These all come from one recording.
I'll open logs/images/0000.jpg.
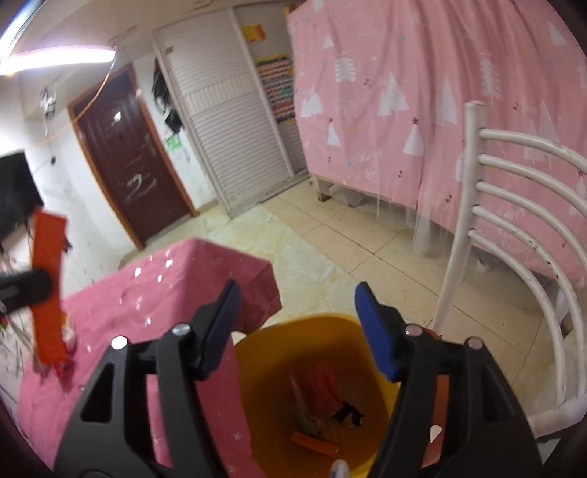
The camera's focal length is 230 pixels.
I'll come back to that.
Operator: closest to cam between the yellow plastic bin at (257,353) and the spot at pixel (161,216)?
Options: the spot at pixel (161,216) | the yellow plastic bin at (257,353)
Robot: the yellow plastic bin at (257,353)
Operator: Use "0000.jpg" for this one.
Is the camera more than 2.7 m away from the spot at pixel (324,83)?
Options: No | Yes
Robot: No
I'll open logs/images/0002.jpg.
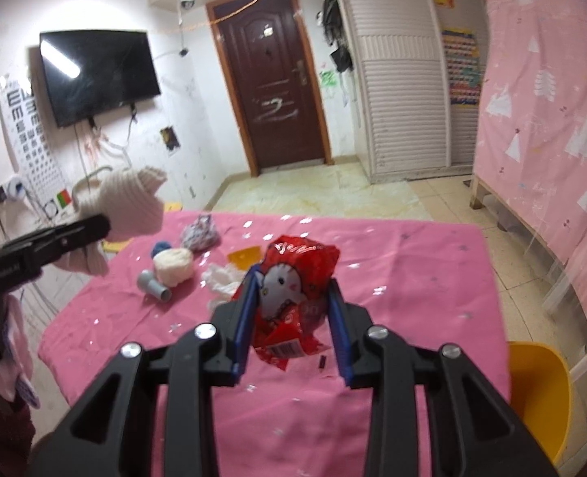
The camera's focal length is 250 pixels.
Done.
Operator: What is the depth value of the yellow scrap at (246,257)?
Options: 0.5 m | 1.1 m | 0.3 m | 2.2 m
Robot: 0.3 m
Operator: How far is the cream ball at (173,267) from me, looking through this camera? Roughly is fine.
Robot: 0.3 m
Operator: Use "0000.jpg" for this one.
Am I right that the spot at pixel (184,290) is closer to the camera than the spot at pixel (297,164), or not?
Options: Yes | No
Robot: Yes
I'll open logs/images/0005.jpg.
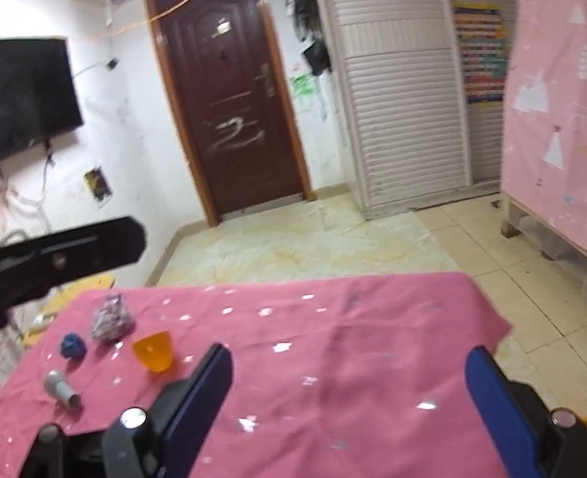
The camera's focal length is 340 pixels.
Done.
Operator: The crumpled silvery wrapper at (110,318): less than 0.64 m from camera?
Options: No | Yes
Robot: Yes
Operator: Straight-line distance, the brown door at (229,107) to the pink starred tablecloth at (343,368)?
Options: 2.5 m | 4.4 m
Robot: 2.5 m
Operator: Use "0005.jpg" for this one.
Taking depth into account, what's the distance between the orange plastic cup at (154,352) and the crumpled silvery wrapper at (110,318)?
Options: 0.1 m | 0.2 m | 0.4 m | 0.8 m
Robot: 0.1 m
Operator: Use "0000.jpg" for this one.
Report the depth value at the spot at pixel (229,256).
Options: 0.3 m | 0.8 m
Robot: 0.3 m
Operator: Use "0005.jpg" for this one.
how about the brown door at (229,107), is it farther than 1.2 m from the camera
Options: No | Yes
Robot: Yes
